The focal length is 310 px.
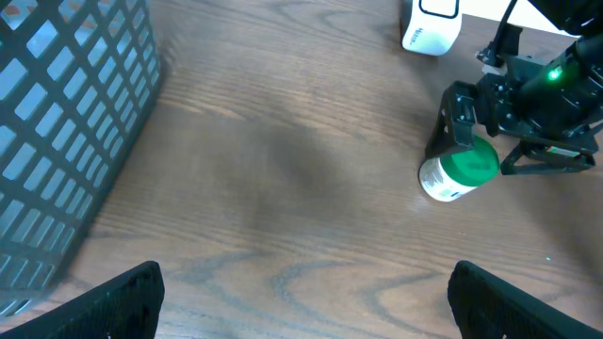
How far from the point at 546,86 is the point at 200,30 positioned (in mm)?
474

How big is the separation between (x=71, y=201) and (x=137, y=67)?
0.508 feet

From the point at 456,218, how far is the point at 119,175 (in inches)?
17.78

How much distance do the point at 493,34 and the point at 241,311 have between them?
2.222 feet

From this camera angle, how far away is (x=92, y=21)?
0.24 meters

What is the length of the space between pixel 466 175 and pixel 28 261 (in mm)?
434

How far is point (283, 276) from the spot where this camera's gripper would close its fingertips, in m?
0.28

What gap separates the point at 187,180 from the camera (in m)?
0.39

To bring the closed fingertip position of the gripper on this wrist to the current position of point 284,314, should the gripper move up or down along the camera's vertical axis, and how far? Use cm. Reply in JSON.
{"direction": "down", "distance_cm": 13.1}

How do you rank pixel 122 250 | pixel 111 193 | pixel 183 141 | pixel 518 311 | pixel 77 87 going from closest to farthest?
pixel 518 311, pixel 77 87, pixel 122 250, pixel 111 193, pixel 183 141

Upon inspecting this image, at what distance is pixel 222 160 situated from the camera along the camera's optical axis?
16.13 inches

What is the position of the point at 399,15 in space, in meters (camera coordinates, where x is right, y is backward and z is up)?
(0.185, -0.590, 0.300)

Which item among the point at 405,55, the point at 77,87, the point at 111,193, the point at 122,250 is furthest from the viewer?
the point at 405,55

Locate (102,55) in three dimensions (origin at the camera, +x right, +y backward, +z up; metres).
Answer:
(-0.177, -0.265, 0.100)

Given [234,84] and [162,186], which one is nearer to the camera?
[162,186]

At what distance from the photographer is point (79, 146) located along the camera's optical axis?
0.27 m

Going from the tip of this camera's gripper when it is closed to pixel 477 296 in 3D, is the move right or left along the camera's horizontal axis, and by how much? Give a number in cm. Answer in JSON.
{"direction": "right", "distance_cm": 4.7}

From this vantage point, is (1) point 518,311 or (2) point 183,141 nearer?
(1) point 518,311

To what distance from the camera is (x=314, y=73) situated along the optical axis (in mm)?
496

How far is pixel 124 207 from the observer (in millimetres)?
365

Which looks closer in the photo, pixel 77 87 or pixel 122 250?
pixel 77 87

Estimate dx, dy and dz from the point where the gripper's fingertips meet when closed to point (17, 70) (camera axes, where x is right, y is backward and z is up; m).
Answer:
(-0.179, -0.095, 0.096)

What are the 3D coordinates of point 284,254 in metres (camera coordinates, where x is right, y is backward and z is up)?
(-0.025, -0.372, -0.103)

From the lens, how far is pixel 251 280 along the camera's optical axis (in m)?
0.35

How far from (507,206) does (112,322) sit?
51.2cm

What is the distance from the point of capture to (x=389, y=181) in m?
0.44

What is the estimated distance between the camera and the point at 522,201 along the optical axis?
458mm
